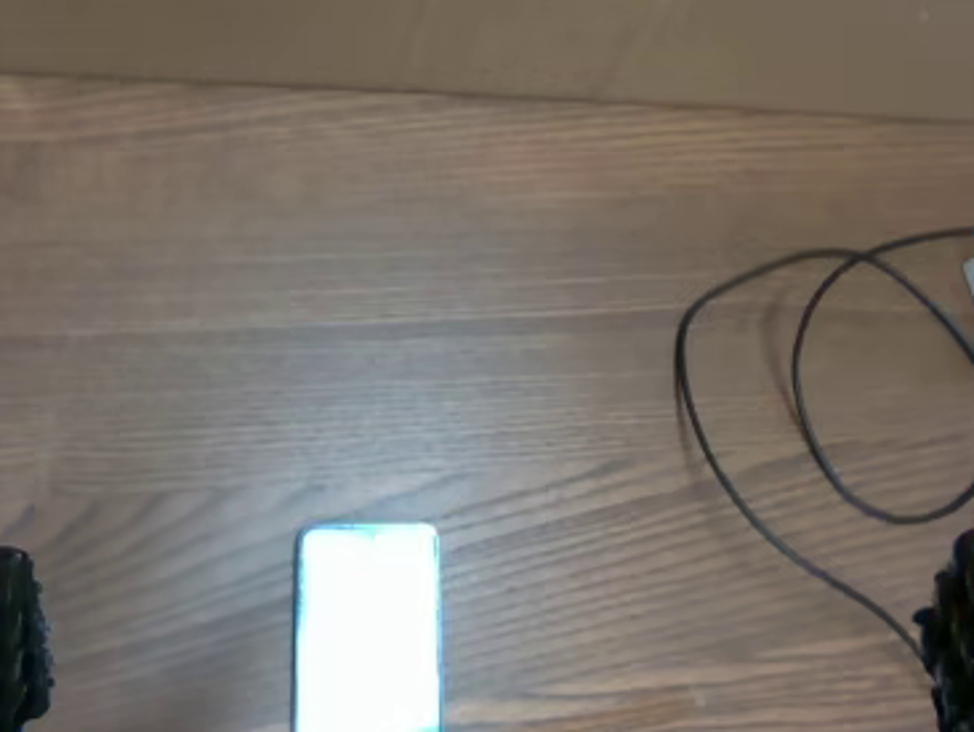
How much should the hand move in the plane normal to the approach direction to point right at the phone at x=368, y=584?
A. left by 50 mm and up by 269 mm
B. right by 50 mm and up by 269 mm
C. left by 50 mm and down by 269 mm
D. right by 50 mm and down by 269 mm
C.
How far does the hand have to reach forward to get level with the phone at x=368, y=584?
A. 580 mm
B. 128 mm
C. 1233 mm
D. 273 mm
D.
